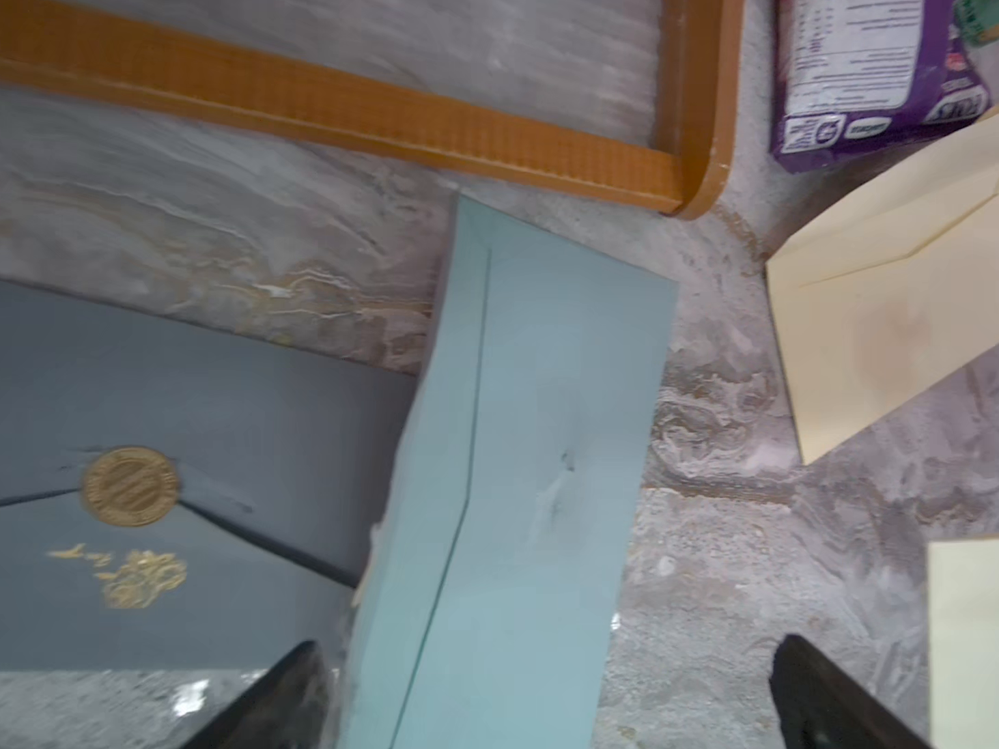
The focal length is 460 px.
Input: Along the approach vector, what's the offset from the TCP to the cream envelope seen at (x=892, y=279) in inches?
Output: 8.4 inches more.
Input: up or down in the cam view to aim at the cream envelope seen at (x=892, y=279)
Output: Move up in the image.
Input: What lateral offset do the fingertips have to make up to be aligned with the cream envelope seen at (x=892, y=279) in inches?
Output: 8.1 inches to the right, more or less.
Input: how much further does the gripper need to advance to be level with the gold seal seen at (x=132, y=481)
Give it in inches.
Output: 2.3 inches or so.
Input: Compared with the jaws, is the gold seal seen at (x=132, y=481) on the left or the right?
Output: Left!
